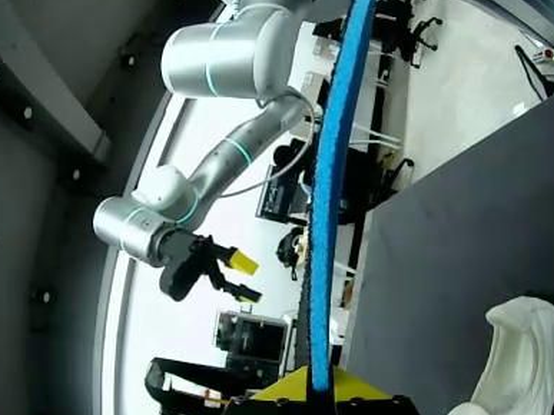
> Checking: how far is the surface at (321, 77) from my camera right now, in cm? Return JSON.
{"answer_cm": 355.6}
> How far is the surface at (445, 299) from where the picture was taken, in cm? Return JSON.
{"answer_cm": 47.0}
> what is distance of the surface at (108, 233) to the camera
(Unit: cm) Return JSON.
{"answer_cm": 53.9}
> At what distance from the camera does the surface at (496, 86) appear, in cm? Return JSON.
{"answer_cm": 141.1}
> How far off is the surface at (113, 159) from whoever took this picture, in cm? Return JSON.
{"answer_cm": 293.4}
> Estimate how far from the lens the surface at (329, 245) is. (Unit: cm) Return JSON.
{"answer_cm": 8.3}
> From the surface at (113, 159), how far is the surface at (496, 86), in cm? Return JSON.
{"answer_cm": 344.4}
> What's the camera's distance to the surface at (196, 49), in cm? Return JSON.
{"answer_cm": 36.7}
